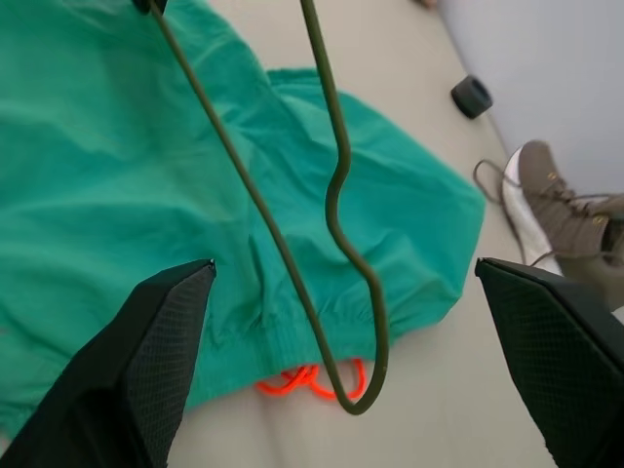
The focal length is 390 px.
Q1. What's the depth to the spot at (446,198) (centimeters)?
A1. 32.8

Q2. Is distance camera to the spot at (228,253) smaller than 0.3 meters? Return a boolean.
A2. true

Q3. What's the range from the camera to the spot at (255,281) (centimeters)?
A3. 21.8

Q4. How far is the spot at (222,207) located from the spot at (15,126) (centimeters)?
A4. 11.1

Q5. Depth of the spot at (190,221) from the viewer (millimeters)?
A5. 207

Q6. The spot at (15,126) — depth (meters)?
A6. 0.194

